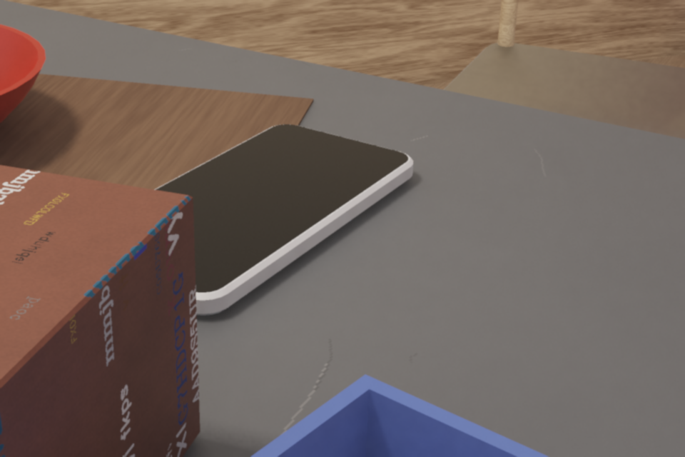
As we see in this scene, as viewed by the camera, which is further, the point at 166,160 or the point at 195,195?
the point at 166,160

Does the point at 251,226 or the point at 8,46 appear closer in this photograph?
the point at 251,226

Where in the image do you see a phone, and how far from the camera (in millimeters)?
(277, 203), 428 millimeters

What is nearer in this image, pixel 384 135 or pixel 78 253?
pixel 78 253

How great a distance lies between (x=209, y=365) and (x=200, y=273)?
0.136 ft

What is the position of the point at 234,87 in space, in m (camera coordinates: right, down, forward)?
(-0.052, -0.068, 0.567)

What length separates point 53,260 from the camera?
0.253m

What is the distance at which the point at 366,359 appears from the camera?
0.354 meters

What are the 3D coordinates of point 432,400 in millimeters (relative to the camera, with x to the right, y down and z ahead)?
(26, 49, 336)

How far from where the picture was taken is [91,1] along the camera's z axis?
2.738 metres

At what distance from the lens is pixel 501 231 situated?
43.5 cm

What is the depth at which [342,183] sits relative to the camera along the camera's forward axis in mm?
447

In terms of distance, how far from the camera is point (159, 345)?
0.279 metres

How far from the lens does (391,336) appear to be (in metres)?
0.366

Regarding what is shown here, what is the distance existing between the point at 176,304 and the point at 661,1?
3310mm

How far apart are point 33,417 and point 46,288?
0.030 m

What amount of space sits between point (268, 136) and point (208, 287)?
12.9 centimetres

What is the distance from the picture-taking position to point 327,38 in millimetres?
3015
